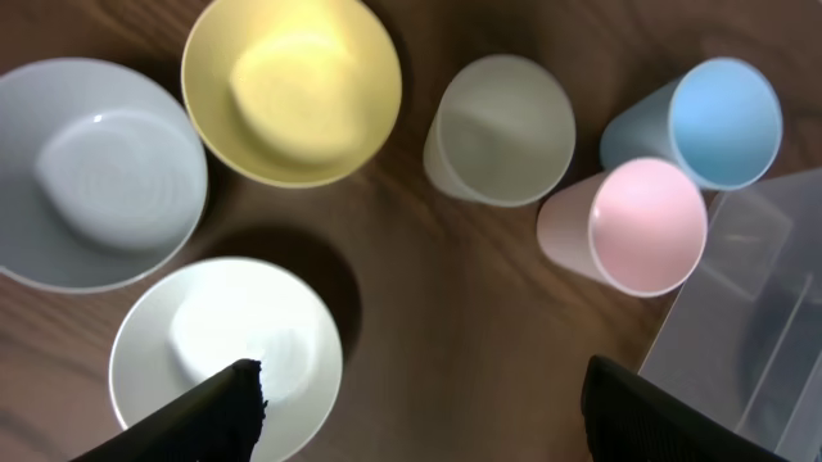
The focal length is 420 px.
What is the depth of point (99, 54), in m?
0.253
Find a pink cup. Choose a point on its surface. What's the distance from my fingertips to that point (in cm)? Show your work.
Where the fingertips would meet: at (411, 379), depth ≈ 9.5 cm
Pink cup: at (623, 223), depth ≈ 28.5 cm
Forward = object depth - fingertip depth = 28.5 - 9.5 = 19.0 cm
Right of the fingertips ≈ 14.4 cm
Down from the fingertips ≈ -3.9 cm
Straight-line distance = sqrt(forward^2 + right^2 + down^2) = sqrt(19.0^2 + 14.4^2 + (-3.9)^2) = 24.2 cm
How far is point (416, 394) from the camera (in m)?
0.291
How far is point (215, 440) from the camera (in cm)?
7.5
